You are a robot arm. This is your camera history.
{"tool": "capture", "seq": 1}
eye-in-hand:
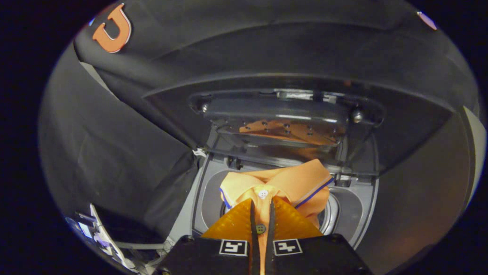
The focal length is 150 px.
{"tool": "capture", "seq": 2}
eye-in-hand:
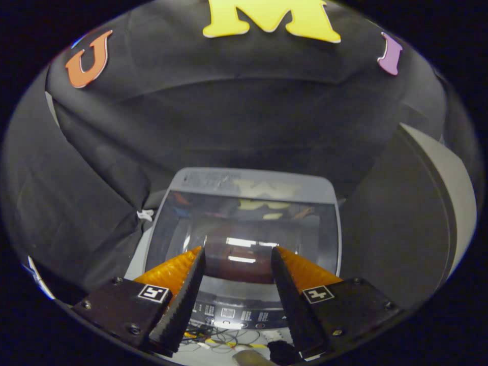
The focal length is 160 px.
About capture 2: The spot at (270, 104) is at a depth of 0.463 m.
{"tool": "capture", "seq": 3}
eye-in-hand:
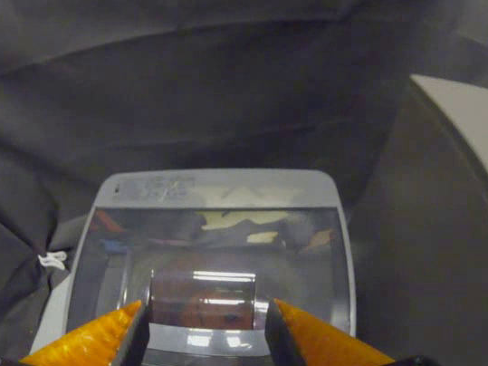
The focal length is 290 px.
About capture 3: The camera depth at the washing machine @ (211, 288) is 0.337 m.
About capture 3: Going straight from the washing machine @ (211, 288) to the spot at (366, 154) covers 0.709 m.
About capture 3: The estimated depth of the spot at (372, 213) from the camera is 0.363 m.
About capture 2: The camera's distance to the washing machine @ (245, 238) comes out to 0.280 m.
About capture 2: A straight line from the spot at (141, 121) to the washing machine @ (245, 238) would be 0.603 m long.
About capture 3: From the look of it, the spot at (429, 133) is 0.235 m from the camera.
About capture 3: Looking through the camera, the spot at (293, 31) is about 0.498 m away.
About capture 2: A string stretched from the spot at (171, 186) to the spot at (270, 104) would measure 0.406 m.
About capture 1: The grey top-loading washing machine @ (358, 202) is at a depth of 0.185 m.
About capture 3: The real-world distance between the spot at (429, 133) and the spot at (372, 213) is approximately 0.163 m.
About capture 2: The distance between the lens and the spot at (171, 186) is 0.347 m.
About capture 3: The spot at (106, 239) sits 0.377 m from the camera.
